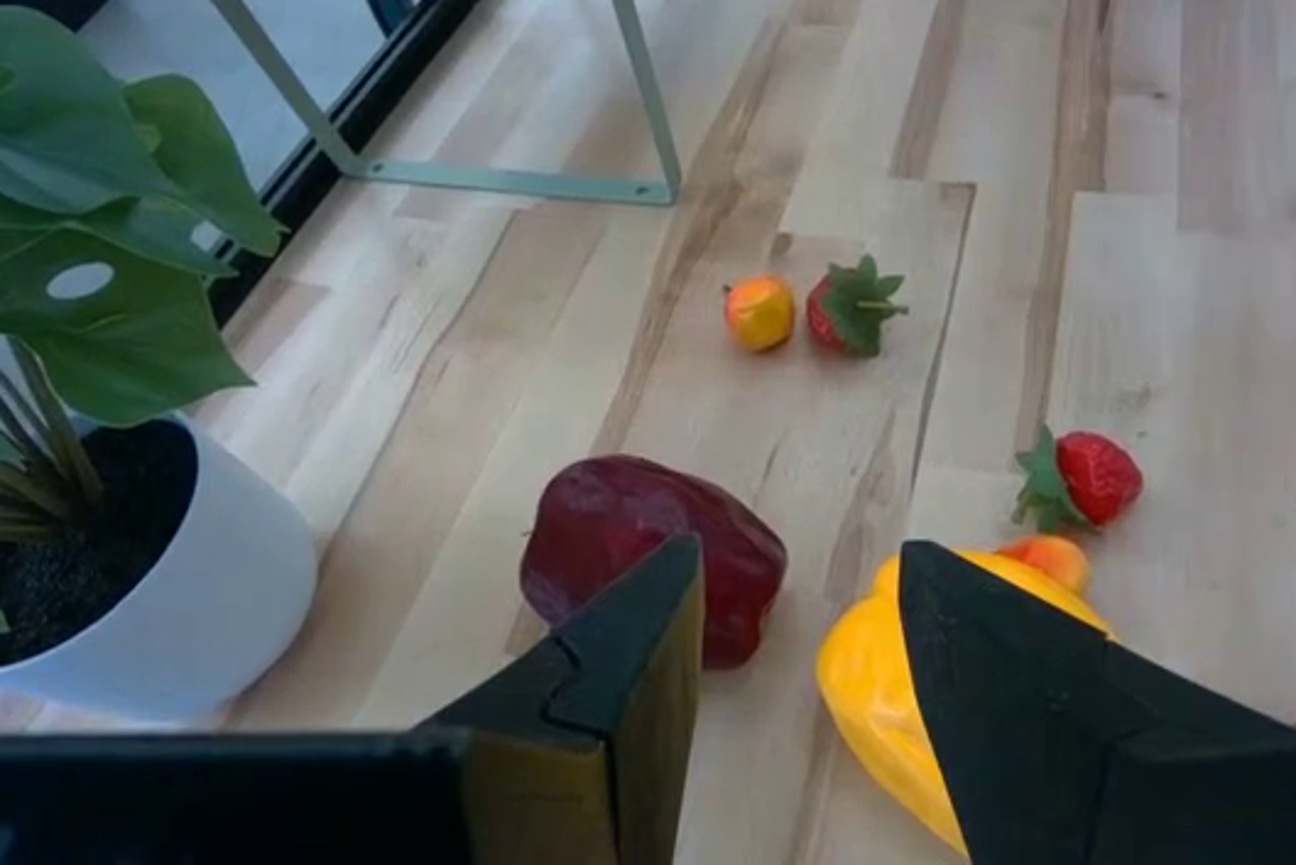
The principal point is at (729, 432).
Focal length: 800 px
What is the position of the yellow pepper in m, measured from the camera along the axes x right, y up, z forward?
[0.034, -0.062, 0.208]

